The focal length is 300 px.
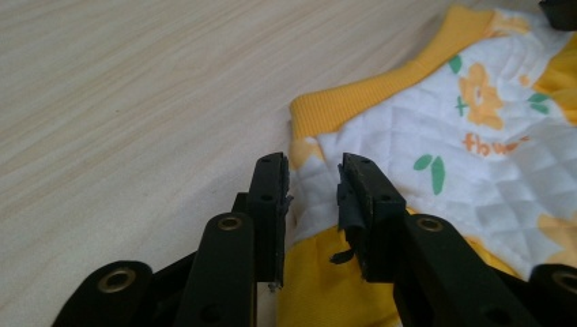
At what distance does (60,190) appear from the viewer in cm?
12.6

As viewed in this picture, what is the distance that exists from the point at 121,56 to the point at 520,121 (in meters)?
0.193

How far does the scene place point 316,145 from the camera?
105 millimetres

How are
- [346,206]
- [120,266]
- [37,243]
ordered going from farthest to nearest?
1. [37,243]
2. [346,206]
3. [120,266]

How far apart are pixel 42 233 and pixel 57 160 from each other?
32 millimetres

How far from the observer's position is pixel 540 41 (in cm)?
14.5

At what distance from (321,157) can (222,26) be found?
106mm

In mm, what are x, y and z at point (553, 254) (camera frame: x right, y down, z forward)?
(78, 27, 87)

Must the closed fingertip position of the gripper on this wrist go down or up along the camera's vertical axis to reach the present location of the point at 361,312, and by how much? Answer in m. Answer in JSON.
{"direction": "down", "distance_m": 0.033}

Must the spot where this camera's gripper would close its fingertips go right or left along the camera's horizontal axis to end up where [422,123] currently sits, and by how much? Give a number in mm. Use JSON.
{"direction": "right", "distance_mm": 36}

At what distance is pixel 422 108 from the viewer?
4.07 inches

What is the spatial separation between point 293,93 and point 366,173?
0.078 meters

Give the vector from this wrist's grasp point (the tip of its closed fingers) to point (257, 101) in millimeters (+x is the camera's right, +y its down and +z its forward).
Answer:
(-25, -38, 34)

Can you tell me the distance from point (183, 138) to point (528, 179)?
0.448ft

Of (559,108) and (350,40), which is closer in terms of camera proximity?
(559,108)

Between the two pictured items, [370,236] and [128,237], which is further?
[128,237]

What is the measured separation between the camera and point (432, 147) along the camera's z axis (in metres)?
0.097

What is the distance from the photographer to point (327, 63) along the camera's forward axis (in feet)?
0.516

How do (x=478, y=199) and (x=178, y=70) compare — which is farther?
(x=178, y=70)

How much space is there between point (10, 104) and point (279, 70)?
0.130m

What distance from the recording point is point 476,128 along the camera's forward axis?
11.6cm

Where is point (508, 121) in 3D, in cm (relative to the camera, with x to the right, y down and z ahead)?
(9.7, -1.8, 12.9)

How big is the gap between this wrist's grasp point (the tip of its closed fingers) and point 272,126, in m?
0.042

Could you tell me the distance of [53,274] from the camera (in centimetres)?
11.5

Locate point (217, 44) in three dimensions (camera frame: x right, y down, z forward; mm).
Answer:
(-38, -64, 158)

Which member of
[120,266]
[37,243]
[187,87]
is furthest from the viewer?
[187,87]

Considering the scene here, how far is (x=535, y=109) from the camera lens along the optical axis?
0.131 meters
